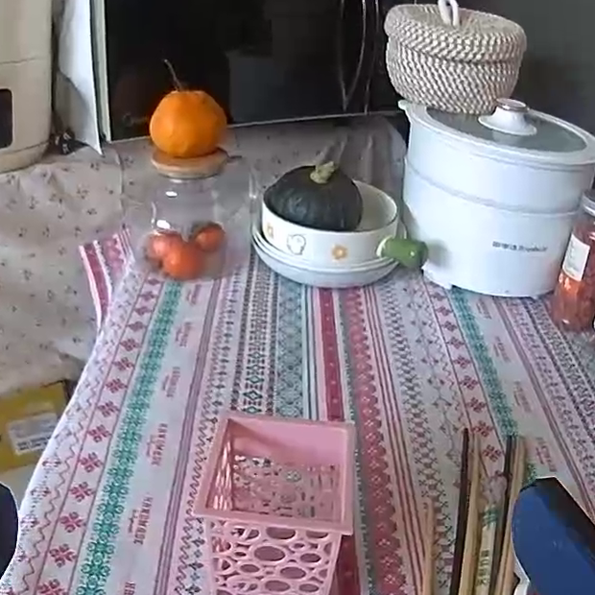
Compare the depth of the pink basket at (274, 499) and the dark squash at (317, 196). Which is farther? Reply in plain English.
Answer:
Of the pink basket at (274, 499) and the dark squash at (317, 196), the camera is farther from the dark squash.
What does the dark squash at (317, 196) measure lengthwise? In cm, please. Reply in plain English.
Answer:
The physical length of the dark squash at (317, 196) comes to roughly 10.3 centimeters.
Could you estimate how far the white electric pot at (492, 187) is from the camera? In cm, please. Reply in plain English.
Answer:
The white electric pot at (492, 187) sits 55.3 centimeters from the camera.
